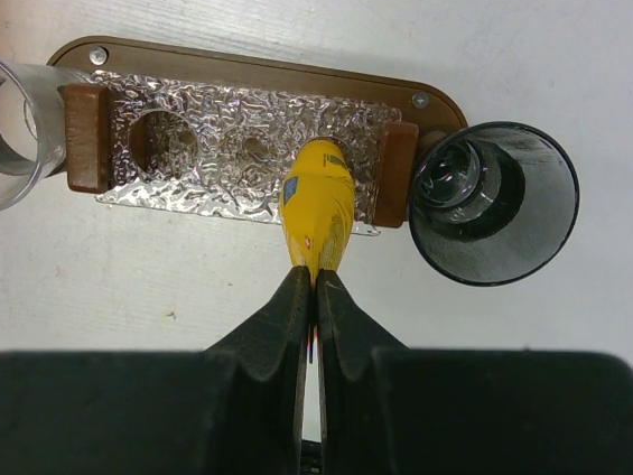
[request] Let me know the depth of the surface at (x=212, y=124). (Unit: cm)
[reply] roughly 24.2 centimetres
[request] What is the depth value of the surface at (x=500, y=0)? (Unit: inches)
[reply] roughly 11.9 inches
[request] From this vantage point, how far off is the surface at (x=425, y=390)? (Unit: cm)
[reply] roughly 3.2 centimetres
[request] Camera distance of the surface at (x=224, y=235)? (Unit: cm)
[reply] roughly 36.3 centimetres
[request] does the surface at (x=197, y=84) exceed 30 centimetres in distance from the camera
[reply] no
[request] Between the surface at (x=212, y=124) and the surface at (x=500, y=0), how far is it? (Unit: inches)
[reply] roughly 8.8 inches
